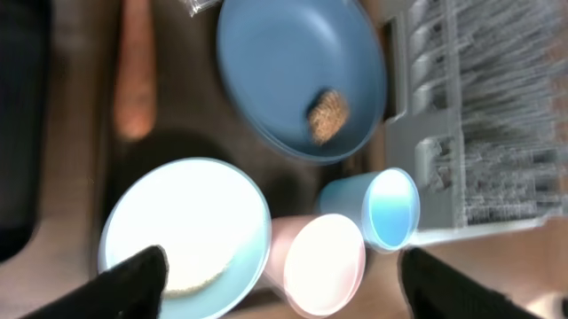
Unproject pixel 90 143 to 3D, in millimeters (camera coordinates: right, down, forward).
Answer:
(-150, -13, 220)

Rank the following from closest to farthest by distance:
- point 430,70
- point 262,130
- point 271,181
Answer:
point 262,130
point 271,181
point 430,70

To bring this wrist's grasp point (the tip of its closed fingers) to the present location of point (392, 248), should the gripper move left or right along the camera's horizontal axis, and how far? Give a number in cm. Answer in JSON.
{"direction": "right", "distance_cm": 10.1}

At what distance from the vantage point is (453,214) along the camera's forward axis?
32.2cm

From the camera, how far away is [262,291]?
28.5 centimetres

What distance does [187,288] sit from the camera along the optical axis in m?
0.238

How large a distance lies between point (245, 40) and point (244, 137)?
10.0cm

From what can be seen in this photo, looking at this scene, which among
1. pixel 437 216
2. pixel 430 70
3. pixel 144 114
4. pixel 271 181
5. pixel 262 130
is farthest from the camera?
pixel 430 70

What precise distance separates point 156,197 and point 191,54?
5.40 inches

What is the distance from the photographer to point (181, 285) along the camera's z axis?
9.33 inches

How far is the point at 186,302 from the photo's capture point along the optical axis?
22.7 cm

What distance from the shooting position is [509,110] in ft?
1.881

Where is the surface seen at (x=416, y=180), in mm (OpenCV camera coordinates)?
(163, 26, 360)

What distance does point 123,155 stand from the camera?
23.1cm

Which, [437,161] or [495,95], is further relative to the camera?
[495,95]

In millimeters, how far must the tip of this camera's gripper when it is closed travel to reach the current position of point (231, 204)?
156

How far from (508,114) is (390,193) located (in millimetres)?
446

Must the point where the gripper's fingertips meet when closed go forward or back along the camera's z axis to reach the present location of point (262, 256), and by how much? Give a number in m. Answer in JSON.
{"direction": "forward", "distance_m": 0.144}

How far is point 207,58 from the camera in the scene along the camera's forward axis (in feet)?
0.901

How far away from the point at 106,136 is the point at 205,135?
8.0 cm

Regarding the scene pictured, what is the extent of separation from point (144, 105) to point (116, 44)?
0.064 metres

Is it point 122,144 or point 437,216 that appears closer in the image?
point 122,144

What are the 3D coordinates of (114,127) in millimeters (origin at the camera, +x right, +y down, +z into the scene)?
(-138, -26, 229)

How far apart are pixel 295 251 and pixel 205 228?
0.083 m

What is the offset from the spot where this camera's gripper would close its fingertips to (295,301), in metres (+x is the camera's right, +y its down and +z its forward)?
(0.007, 0.070, 0.115)

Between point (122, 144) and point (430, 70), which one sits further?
point (430, 70)

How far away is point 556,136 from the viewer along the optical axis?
615mm
